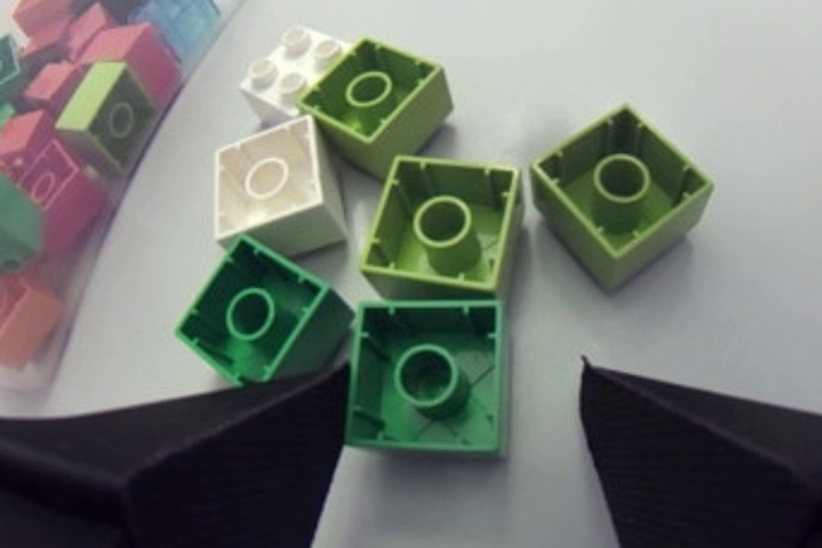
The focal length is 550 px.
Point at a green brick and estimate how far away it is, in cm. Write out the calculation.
Position in the image: (378, 104)
Edges: (334, 146), (425, 61)
Apparent size = sqrt((425 - 334)^2 + (146 - 61)^2) = 125 px
Physical size ≈ 3.5 cm
Distance = focal length * physical size / apparent size = 550 * 3.5 / 125 = 15.4 cm
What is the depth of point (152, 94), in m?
0.181
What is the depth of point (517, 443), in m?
0.119
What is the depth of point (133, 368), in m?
0.143
